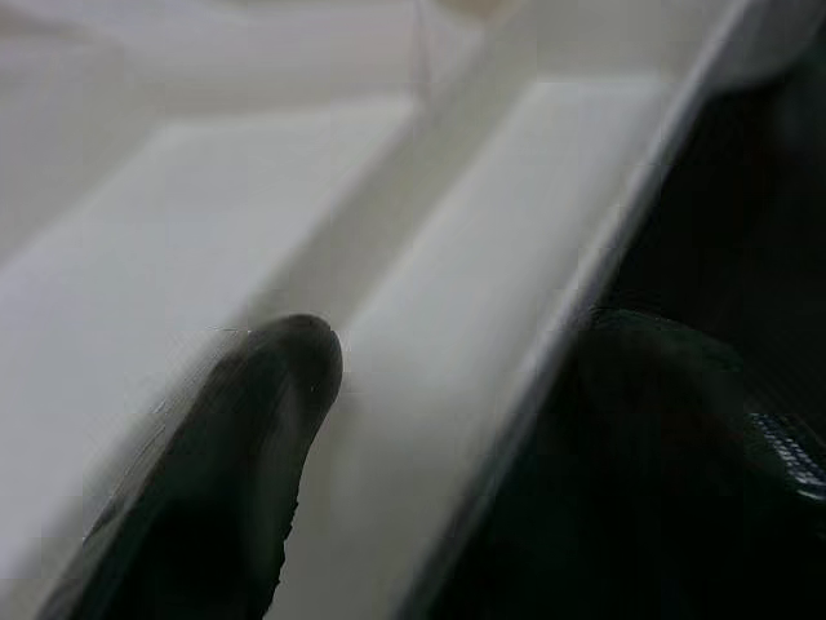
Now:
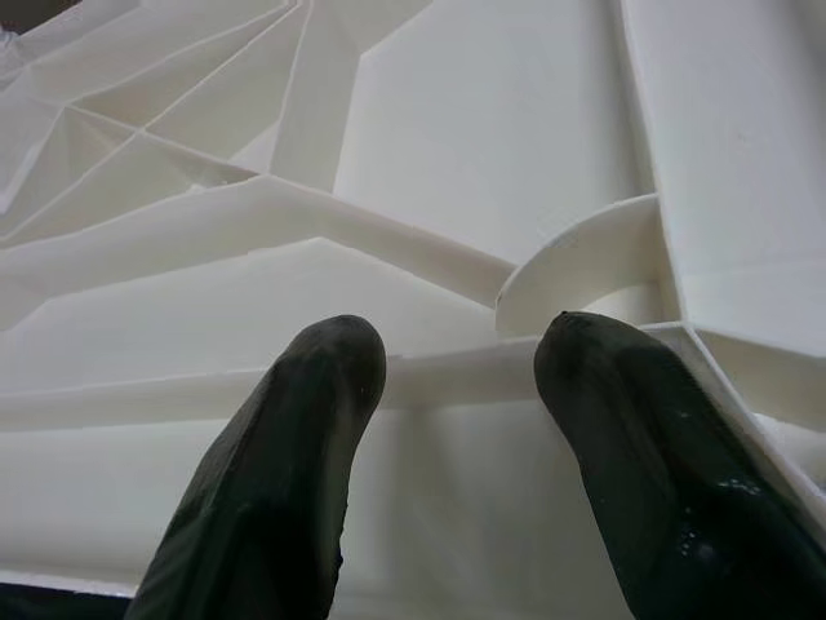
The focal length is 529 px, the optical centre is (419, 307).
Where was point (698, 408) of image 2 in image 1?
on the gripper
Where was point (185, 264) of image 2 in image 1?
out of view
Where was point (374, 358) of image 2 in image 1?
on the gripper
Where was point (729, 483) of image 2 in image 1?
on the gripper
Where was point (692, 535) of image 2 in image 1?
on the gripper
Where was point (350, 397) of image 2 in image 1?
on the gripper
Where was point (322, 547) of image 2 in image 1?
on the gripper
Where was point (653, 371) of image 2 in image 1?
on the gripper
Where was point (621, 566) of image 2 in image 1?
on the gripper
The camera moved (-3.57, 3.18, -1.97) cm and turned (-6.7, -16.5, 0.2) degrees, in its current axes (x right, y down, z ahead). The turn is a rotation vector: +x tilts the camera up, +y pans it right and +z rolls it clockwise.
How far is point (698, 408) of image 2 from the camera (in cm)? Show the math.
In image 1: it moves with the camera, so can't triangulate
Estimated depth ~ 6.3 cm
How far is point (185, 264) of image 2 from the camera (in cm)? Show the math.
In image 1: out of view, so can't triangulate
Estimated depth ~ 19.3 cm
